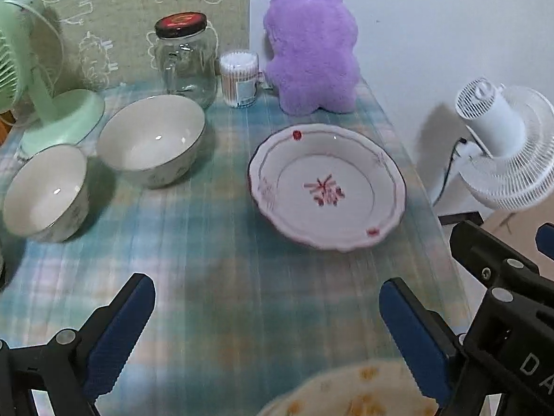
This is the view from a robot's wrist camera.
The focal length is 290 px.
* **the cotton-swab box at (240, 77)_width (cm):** 5
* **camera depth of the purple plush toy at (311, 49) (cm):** 36
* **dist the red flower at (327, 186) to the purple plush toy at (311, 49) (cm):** 19
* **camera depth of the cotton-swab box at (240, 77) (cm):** 39
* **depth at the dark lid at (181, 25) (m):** 0.31
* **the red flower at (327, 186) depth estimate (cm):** 34
